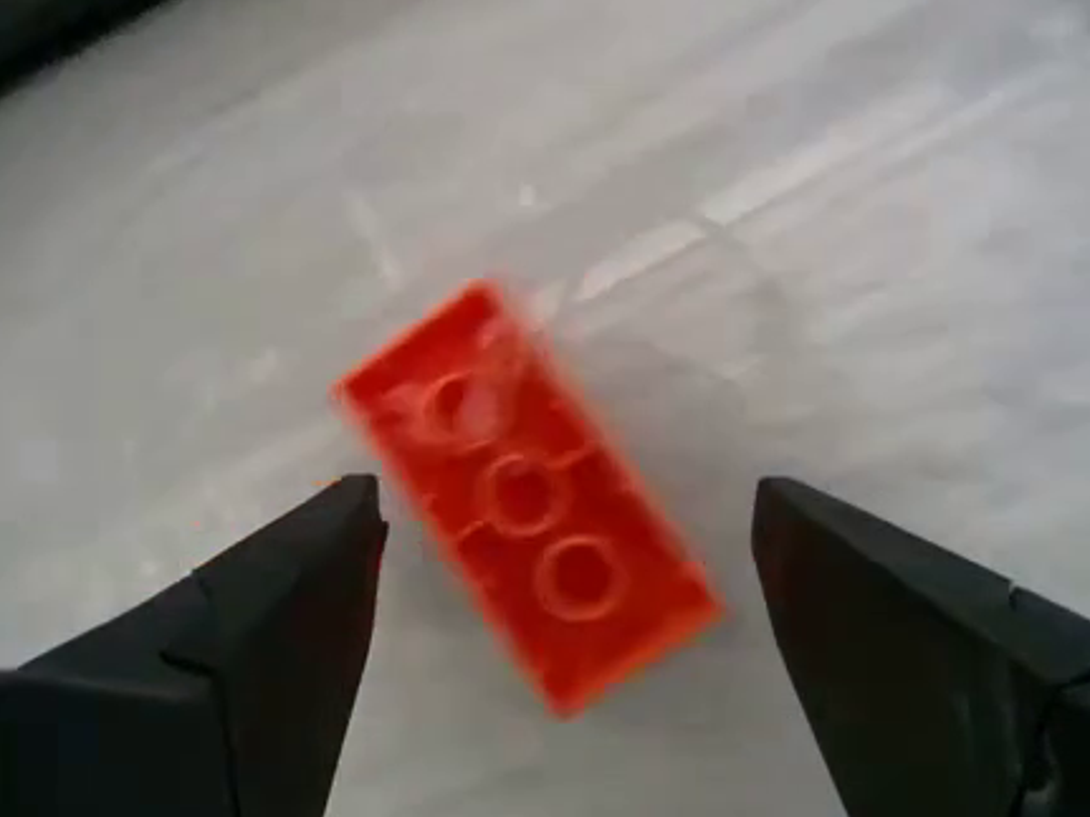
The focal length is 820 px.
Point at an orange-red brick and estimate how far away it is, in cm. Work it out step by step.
Location: (529, 502)
Edges: (408, 329), (644, 664)
Size in the image = √((644 - 408)² + (664 - 329)²) = 410 px
Actual size ≈ 6.4 cm
Distance = focal length × actual size / size in the image = 820 × 6.4 / 410 = 12.8 cm
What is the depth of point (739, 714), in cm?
14.9
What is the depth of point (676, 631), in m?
0.125
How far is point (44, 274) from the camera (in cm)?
17.0
